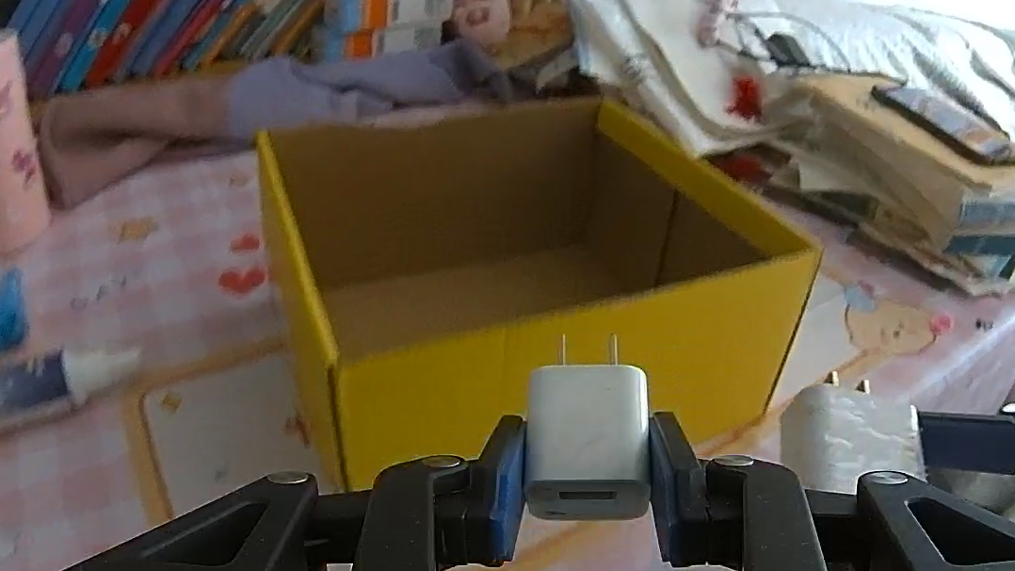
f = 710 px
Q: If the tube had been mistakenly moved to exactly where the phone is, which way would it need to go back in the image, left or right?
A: left
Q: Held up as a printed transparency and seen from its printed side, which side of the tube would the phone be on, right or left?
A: right
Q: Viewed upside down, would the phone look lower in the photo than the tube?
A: yes
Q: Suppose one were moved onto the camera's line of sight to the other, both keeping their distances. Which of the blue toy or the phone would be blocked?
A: the phone
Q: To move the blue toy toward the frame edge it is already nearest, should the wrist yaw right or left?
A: right
